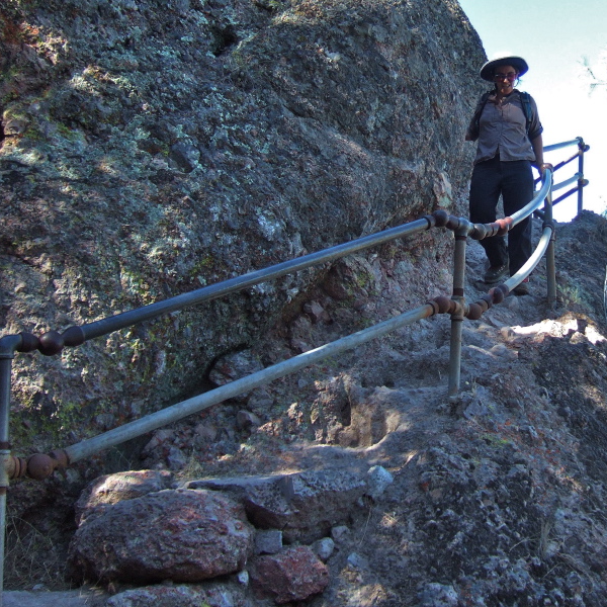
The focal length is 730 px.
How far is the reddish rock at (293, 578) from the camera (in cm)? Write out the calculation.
Edges: (250, 574), (328, 574)
Physical size ≈ 23.4 cm
Size in the image = 328 - 250 = 78 px
Distance = focal length * physical size / size in the image = 730 * 23.4 / 78 = 219.0 cm
